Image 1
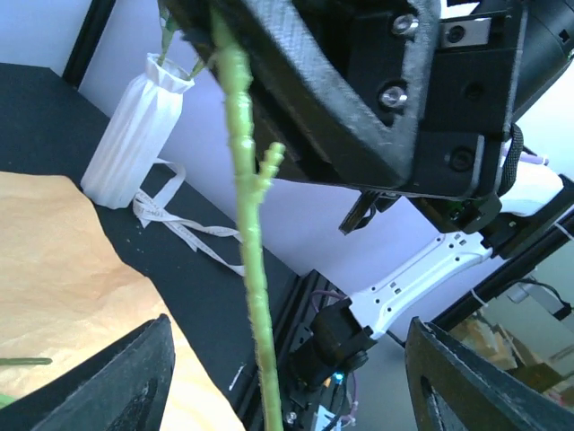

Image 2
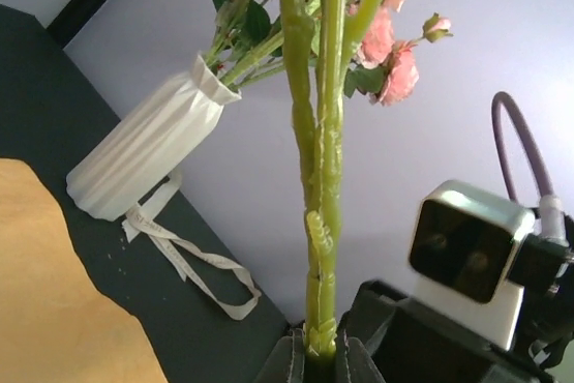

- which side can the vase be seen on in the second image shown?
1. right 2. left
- 2.
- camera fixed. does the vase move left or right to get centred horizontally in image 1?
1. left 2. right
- 2.
